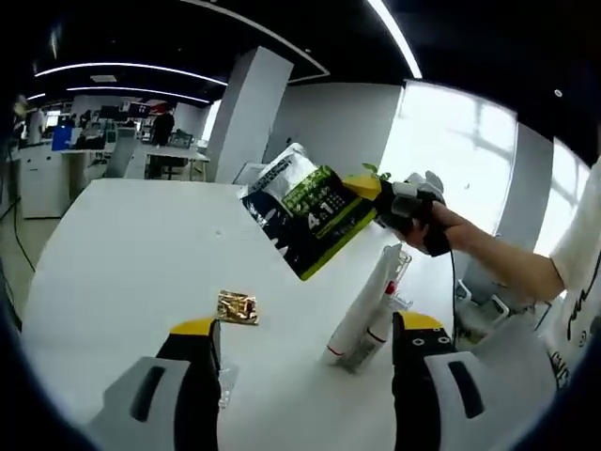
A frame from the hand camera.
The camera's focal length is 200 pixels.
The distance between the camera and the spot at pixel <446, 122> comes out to 1.8 metres.
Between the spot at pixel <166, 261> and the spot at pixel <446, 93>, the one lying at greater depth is the spot at pixel <446, 93>.
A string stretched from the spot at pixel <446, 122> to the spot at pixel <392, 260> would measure 2.6 metres.
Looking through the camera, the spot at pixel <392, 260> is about 0.2 metres away.
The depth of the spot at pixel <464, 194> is 1.7 metres.
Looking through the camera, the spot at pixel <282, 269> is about 0.4 metres away.
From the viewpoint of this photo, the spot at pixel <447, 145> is 1.8 metres away.
